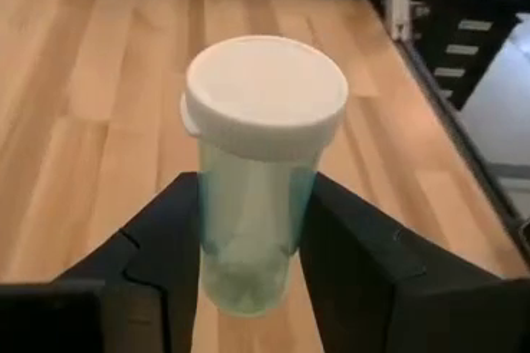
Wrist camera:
For a 1 centimetre opening, is the white cap narrow enough? Yes or no?
Answer: no
Work out how far the white cap is from the camera's viewpoint. Roughly is fine.
Answer: 7 centimetres
